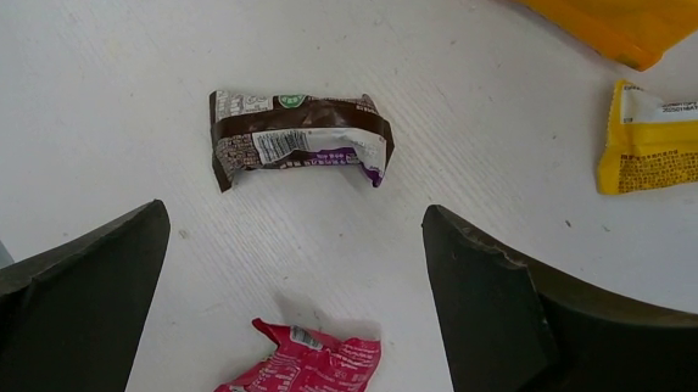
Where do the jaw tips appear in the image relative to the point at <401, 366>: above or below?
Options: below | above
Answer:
above
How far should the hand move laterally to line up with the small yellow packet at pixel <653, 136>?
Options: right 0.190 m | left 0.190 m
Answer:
right 0.190 m
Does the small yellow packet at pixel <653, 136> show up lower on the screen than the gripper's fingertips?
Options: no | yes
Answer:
no
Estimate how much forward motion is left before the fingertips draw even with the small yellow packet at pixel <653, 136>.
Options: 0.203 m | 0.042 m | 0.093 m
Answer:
0.093 m
